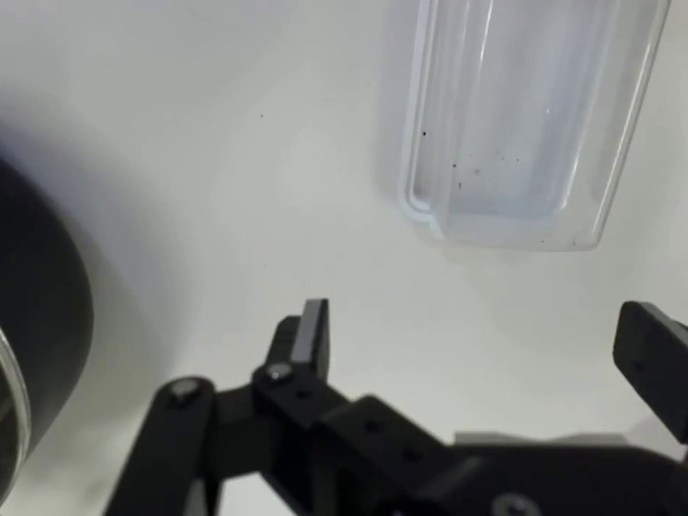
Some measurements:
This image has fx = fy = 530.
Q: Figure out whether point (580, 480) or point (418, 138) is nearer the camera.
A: point (580, 480)
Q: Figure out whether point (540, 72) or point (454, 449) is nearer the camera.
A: point (454, 449)
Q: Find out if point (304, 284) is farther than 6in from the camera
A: Yes.
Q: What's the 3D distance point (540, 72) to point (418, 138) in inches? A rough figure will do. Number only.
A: 3
